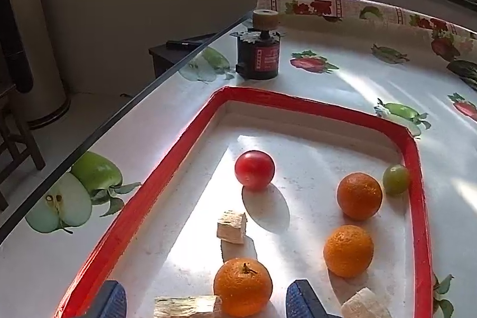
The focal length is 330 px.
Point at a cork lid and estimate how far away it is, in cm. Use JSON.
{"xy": [266, 19], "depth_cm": 35.9}
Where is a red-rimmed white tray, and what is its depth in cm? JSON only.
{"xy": [425, 236], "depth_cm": 19.2}
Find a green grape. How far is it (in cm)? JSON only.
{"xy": [396, 178], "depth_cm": 24.3}
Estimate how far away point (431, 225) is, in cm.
23.1
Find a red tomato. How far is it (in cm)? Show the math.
Location: (254, 168)
Edge pixels: (254, 150), (254, 192)
Size in pixels = 192 - 150 = 42 px
Real size ≈ 3.3 cm
Distance from the camera = focal length × real size / size in pixels = 330 × 3.3 / 42 = 25.9 cm
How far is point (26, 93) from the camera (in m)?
1.649
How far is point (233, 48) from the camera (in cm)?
45.6
